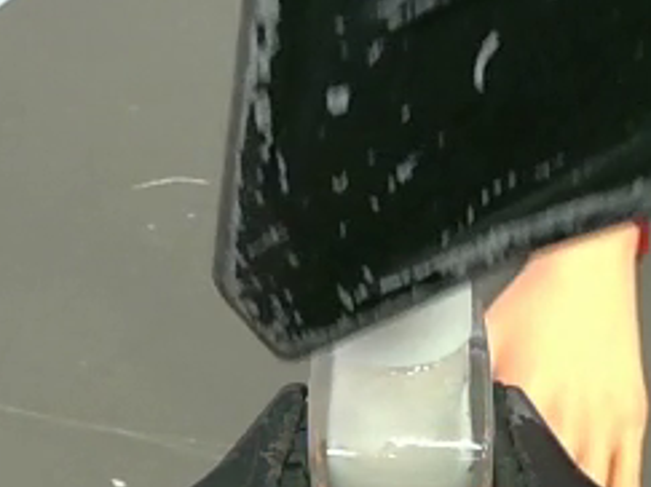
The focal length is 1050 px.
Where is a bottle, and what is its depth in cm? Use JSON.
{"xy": [400, 397], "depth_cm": 11.4}
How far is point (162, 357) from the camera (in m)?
0.512
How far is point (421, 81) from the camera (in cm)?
8.0
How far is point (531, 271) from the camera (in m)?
0.488
